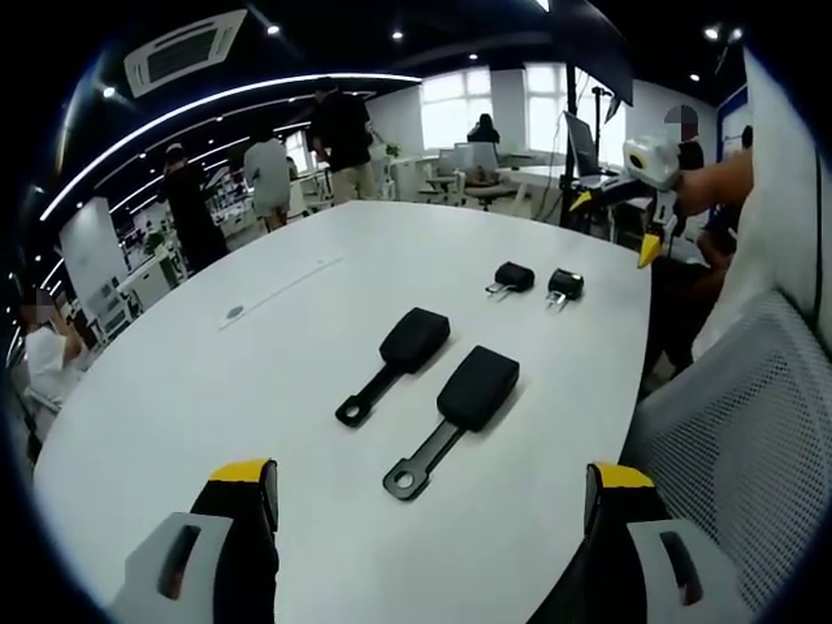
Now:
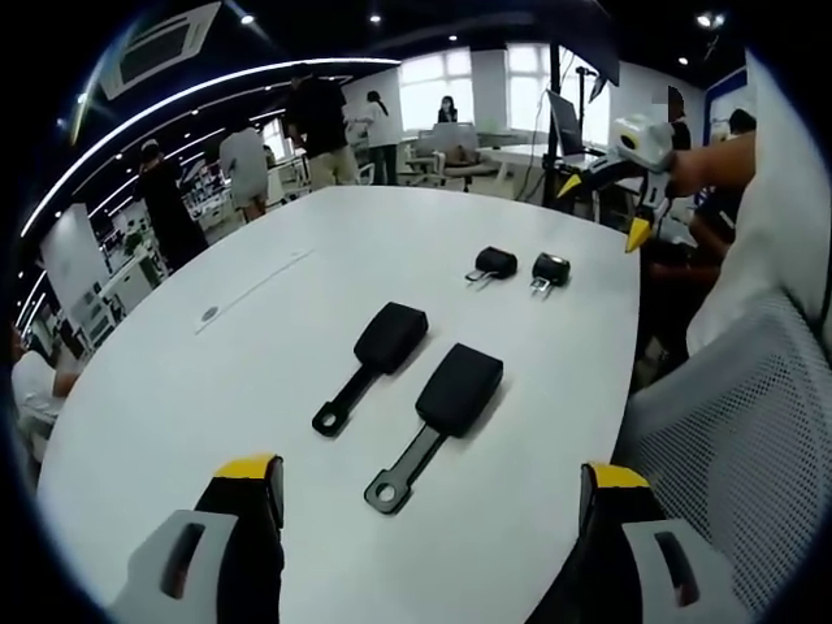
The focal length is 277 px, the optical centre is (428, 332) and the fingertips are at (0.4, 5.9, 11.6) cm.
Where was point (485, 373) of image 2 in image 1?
[502, 374]
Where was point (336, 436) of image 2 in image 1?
[358, 426]
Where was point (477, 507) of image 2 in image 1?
[491, 497]
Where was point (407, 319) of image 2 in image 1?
[431, 323]
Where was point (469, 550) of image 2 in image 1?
[482, 538]
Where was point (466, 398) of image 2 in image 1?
[484, 396]
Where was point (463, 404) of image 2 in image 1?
[481, 402]
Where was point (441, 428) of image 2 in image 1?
[459, 423]
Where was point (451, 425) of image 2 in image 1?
[469, 421]
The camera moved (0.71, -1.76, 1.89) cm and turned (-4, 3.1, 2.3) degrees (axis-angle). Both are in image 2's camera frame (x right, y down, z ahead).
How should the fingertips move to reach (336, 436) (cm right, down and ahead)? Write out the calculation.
Same point in image 1: (358, 426)
Lens distortion: too large to triangulate
Estimated depth: about 22.1 cm
Right of the camera: about -8.1 cm
Down from the camera: about 9.0 cm
Offset = (right, down, depth) - fingertips = (-8.1, 9.0, 22.1) - (0.4, 5.9, 11.6) = (-8.5, 3.1, 10.5) cm
Between the fingers? no
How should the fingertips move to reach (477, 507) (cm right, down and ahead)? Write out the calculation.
Same point in image 1: (491, 497)
Lens distortion: too large to triangulate
Estimated depth: about 17.2 cm
Right of the camera: about 3.6 cm
Down from the camera: about 12.8 cm
Offset = (right, down, depth) - fingertips = (3.6, 12.8, 17.2) - (0.4, 5.9, 11.6) = (3.2, 6.9, 5.6) cm
Between the fingers? no
